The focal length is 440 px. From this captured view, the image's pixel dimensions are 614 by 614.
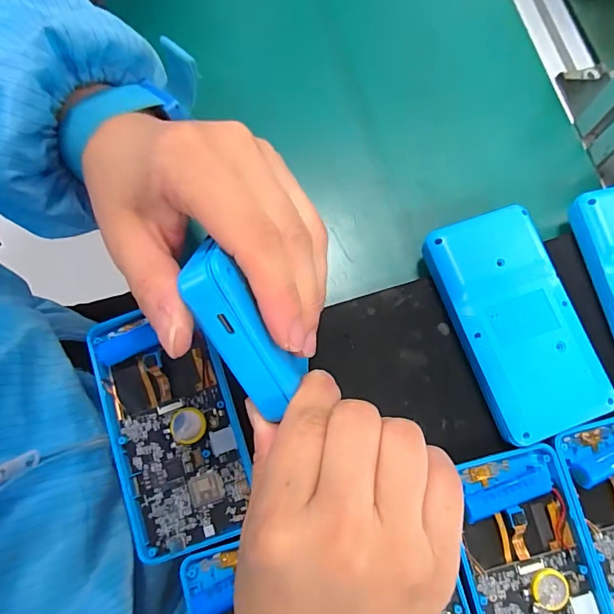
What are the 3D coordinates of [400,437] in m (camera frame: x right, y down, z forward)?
(0.031, 0.044, 0.142)

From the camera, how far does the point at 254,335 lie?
154mm

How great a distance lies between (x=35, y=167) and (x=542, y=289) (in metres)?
0.267

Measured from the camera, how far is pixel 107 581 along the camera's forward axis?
0.231 m

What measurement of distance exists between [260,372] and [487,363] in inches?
6.10

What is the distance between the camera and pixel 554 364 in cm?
25.1

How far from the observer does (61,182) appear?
21.2 centimetres

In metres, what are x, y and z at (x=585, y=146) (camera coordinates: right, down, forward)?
(0.204, -0.115, 0.328)

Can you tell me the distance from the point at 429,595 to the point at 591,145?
32.5cm

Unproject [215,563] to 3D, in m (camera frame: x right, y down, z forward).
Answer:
(-0.049, 0.139, 0.226)

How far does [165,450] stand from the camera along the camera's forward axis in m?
0.244

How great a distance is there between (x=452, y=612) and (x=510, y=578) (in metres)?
0.037

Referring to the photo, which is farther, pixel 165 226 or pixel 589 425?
pixel 589 425

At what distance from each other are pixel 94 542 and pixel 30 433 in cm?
7.1

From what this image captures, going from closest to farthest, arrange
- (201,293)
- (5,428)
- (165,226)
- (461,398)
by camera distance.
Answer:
1. (201,293)
2. (165,226)
3. (5,428)
4. (461,398)

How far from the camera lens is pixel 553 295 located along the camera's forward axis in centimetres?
26.3

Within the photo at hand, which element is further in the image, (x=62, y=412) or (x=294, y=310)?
(x=62, y=412)

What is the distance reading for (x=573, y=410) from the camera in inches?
9.54

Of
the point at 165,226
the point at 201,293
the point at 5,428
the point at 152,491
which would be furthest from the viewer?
the point at 152,491

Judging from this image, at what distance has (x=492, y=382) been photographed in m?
0.249

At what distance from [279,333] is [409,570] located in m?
0.085

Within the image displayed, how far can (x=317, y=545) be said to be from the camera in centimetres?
12.0

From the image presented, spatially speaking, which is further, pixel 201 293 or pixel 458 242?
pixel 458 242
